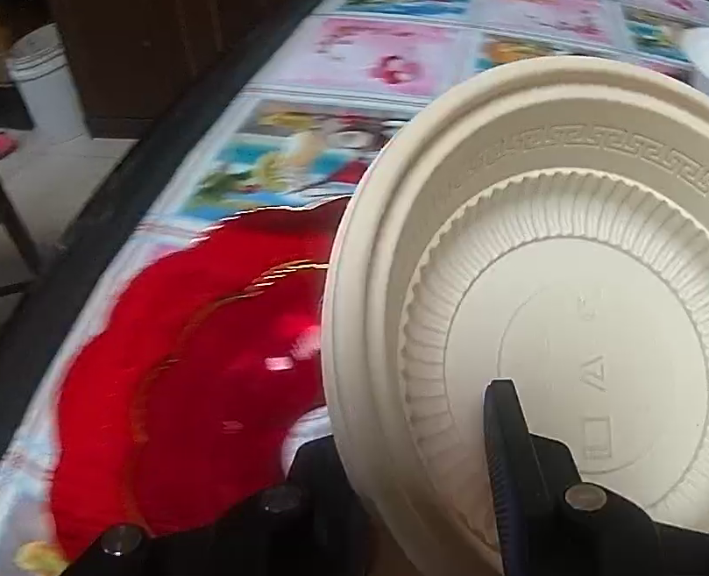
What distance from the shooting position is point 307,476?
0.088 metres

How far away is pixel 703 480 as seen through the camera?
4.66 inches

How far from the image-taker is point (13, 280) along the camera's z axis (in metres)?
1.164

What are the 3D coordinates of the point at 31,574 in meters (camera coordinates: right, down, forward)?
(-0.133, 0.114, 0.166)

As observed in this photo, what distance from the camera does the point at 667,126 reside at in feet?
0.413

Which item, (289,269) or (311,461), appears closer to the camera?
(311,461)

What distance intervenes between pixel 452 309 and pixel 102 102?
1726mm

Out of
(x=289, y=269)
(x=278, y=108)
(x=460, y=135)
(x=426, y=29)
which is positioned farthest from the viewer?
(x=426, y=29)

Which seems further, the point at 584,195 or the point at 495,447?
the point at 584,195

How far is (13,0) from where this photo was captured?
56.58 inches

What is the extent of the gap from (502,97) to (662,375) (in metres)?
0.088

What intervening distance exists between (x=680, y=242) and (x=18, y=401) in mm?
278

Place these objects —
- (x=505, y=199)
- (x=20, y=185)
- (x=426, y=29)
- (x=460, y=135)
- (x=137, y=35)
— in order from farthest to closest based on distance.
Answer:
(x=20, y=185), (x=137, y=35), (x=426, y=29), (x=505, y=199), (x=460, y=135)

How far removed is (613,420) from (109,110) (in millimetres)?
1757

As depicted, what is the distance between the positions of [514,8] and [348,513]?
51.7 cm

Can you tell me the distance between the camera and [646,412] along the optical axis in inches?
5.08

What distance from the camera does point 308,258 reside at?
0.730 ft

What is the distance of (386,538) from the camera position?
0.086 m

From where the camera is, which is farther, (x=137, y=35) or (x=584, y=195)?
(x=137, y=35)

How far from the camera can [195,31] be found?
134.8cm

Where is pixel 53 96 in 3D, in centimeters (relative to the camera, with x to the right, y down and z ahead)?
(-104.0, -61.2, 153.9)

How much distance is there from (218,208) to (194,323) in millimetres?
109

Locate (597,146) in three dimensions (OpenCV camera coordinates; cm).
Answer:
(6.6, -3.8, 13.3)
